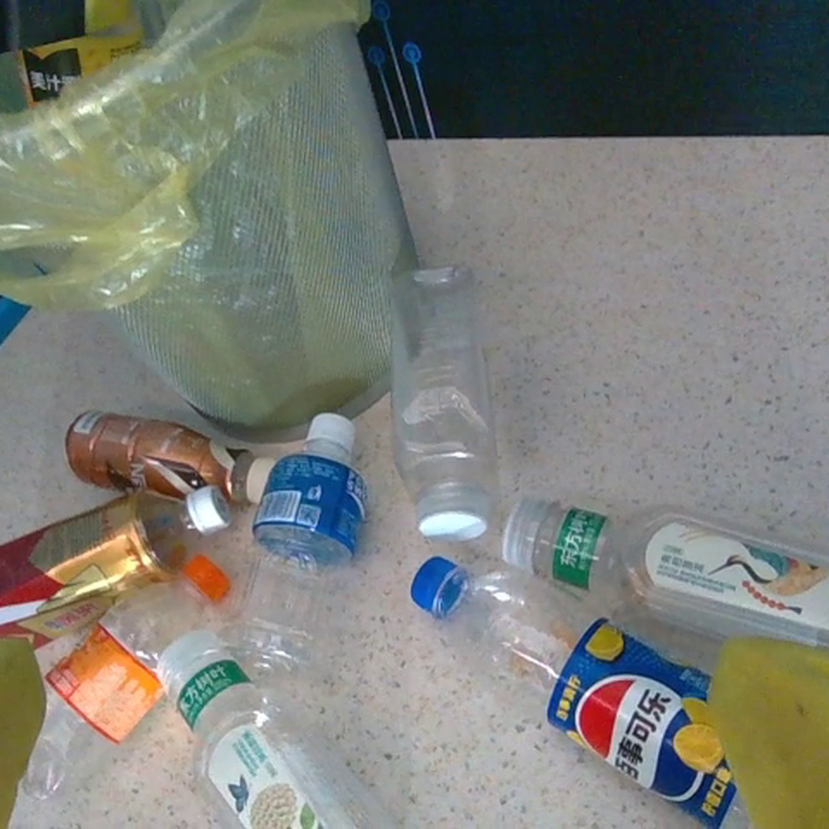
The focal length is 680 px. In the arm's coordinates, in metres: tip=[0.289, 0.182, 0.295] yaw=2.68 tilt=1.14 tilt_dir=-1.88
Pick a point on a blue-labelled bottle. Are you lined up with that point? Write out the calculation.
Blue-labelled bottle: pixel (627, 703)
Spot straight below the gripper: below the picture
Gap right in the picture ≈ 0.039 m
Gap up in the picture ≈ 0.048 m
Picture right, in the arm's axes = (cos(yaw), sin(yaw)) = (cos(2.68), sin(2.68)) = (-0.895, 0.445)
Picture up, in the arm's axes = (-sin(yaw), cos(yaw)) = (-0.445, -0.895)
Move = gap right × picture right + gap up × picture up = 0.039 × (-0.895, 0.445) + 0.048 × (-0.445, -0.895) = (-0.056, -0.026) m
New position = tip + move = (0.289, 0.182) + (-0.056, -0.026) = (0.233, 0.156) m
Distance to move = √((-0.056)² + (-0.026)²) = 0.062 m
Lined up (within 0.02 m)? 0.062 ≥ 0.02, so no
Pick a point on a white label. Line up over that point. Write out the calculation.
White label: pixel (689, 560)
Spot straight below the gripper: below the picture
Gap right in the picture ≈ 0.079 m
Gap up in the picture ≈ 0.105 m
Picture right, in the arm's axes = (cos(yaw), sin(yaw)) = (cos(2.68), sin(2.68)) = (-0.895, 0.445)
Picture up, in the arm's axes = (-sin(yaw), cos(yaw)) = (-0.445, -0.895)
Move = gap right × picture right + gap up × picture up = 0.079 × (-0.895, 0.445) + 0.105 × (-0.445, -0.895) = (-0.117, -0.059) m
New position = tip + move = (0.289, 0.182) + (-0.117, -0.059) = (0.172, 0.123) m
Distance to move = √((-0.117)² + (-0.059)²) = 0.131 m
Lined up before moving (within 0.02 m)? 0.131 ≥ 0.02, so no
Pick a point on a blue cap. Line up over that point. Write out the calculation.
Blue cap: pixel (439, 582)
Spot straight below the gripper: below the picture
Gap right in the picture ≈ -0.041 m
Gap up in the picture ≈ 0.121 m
Picture right, in the arm's axes = (cos(yaw), sin(yaw)) = (cos(2.68), sin(2.68)) = (-0.895, 0.445)
Picture up, in the arm's axes = (-sin(yaw), cos(yaw)) = (-0.445, -0.895)
Move = gap right × picture right + gap up × picture up = -0.041 × (-0.895, 0.445) + 0.121 × (-0.445, -0.895) = (-0.017, -0.127) m
New position = tip + move = (0.289, 0.182) + (-0.017, -0.127) = (0.272, 0.055) m
Distance to move = √((-0.017)² + (-0.127)²) = 0.128 m
Lined up before moving (within 0.02 m)? 0.128 ≥ 0.02, so no
